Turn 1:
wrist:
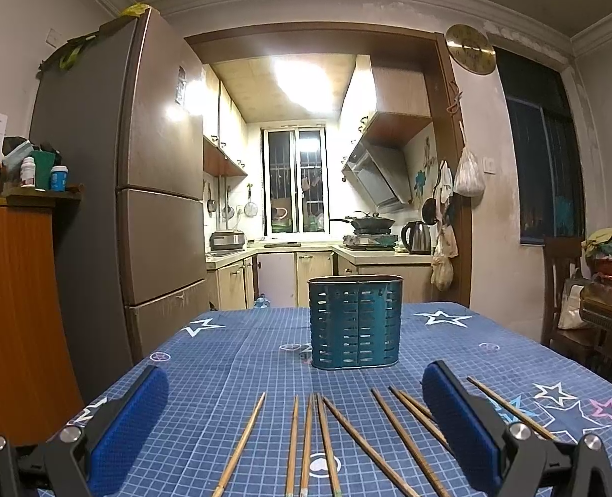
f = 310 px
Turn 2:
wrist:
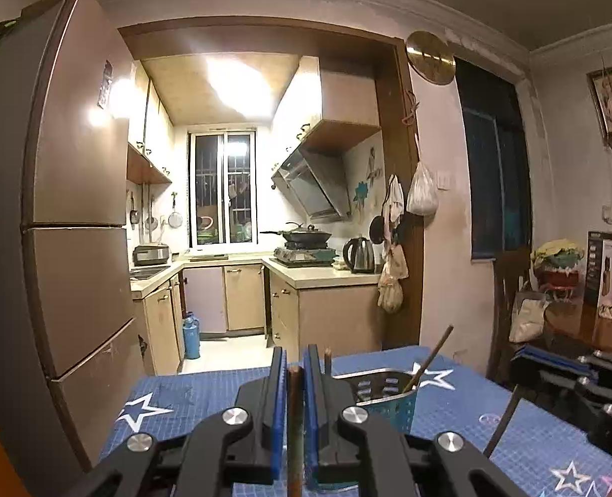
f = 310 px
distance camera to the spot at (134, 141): 168.6 centimeters
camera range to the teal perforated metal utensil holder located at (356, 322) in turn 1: 45.5 centimeters
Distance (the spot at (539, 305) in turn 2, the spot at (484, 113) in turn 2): 126.7 centimeters
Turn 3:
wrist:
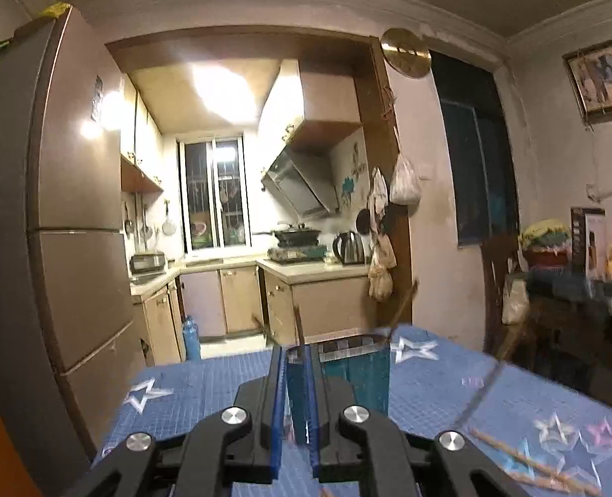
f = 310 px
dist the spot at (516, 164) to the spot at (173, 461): 259.5 centimeters
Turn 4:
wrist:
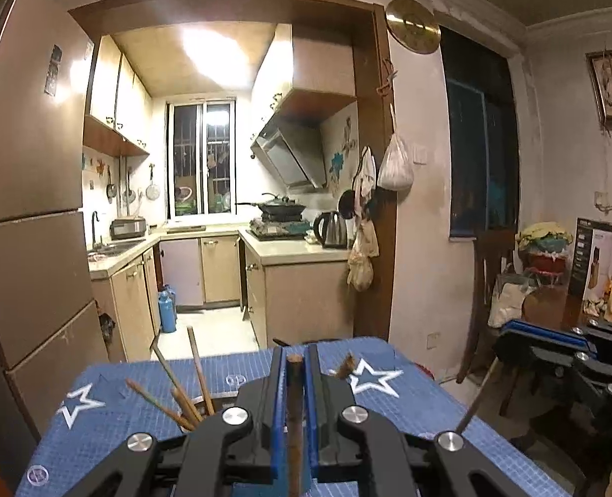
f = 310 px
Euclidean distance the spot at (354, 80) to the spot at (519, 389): 205.6 centimeters
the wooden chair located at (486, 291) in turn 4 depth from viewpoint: 156.3 centimeters
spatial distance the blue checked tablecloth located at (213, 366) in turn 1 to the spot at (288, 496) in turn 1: 31.7 centimeters
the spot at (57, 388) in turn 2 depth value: 47.5 centimeters
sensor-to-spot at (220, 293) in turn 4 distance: 293.9 centimeters
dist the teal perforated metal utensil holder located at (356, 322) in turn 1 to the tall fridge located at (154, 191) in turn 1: 78.6 centimeters
